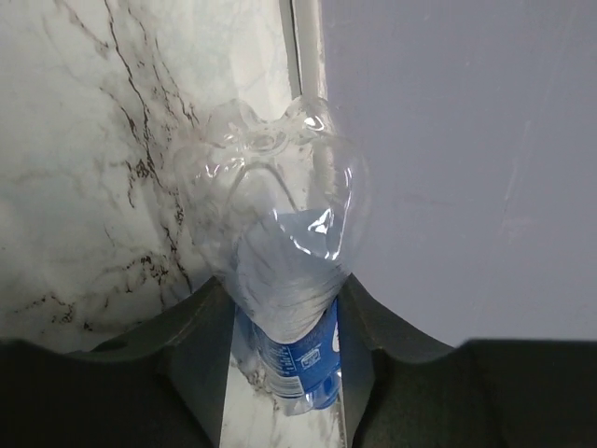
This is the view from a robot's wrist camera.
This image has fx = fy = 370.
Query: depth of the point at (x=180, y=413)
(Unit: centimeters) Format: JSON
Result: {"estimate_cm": 7.7}
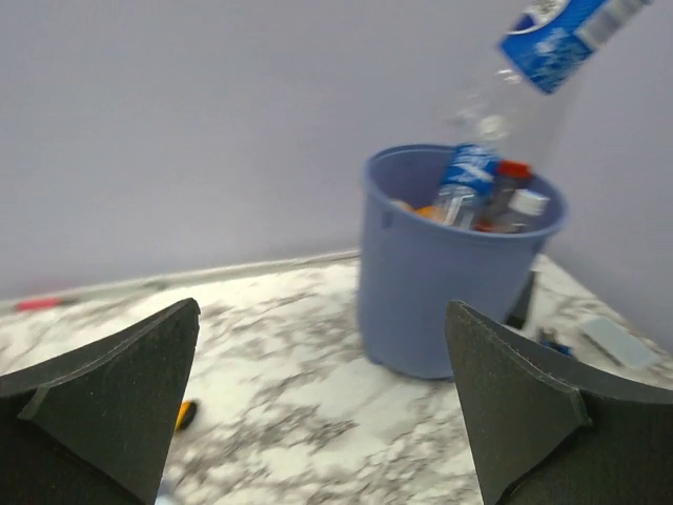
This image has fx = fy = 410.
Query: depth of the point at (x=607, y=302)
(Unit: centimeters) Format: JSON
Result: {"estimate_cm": 81.1}
